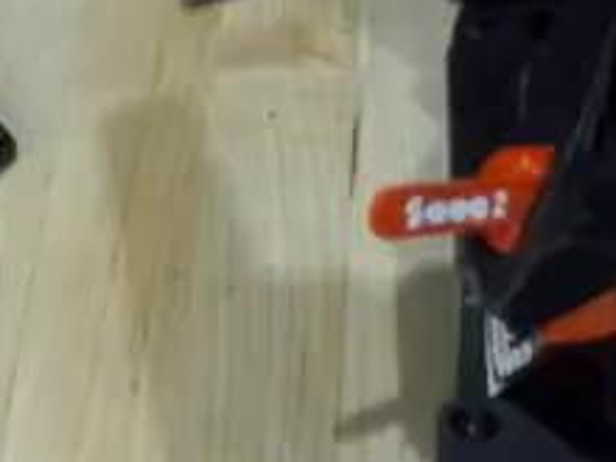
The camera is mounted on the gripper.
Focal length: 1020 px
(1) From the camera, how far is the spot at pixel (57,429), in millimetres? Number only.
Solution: 284
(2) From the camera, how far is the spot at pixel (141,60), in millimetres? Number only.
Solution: 342
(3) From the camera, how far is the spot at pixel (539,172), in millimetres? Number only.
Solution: 162
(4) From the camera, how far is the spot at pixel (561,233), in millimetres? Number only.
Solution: 154
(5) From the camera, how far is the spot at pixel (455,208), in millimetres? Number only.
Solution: 163
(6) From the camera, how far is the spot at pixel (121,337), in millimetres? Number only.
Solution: 295
